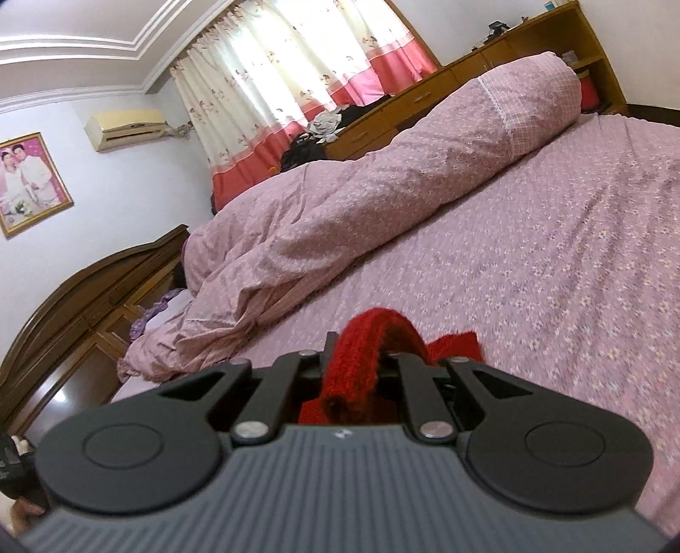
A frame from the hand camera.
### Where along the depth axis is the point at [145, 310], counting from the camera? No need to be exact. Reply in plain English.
Close to 5 feet.

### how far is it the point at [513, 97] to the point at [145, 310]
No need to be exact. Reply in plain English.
Estimated: 6 feet.

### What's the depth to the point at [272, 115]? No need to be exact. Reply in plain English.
8 feet or so.

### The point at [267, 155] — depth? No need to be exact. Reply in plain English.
The depth is 8 feet.

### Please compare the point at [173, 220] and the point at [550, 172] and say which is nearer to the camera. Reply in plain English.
That would be the point at [550, 172].

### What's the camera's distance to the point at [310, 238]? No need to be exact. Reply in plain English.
2 feet from the camera.

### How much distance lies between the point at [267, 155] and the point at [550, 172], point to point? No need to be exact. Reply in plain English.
About 8 feet, straight-line.

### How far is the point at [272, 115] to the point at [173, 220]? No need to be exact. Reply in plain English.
Looks like 4 feet.

